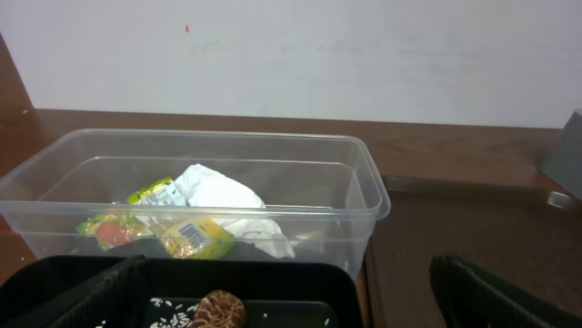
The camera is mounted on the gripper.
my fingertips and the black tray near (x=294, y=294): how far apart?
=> 7 inches, roughly.
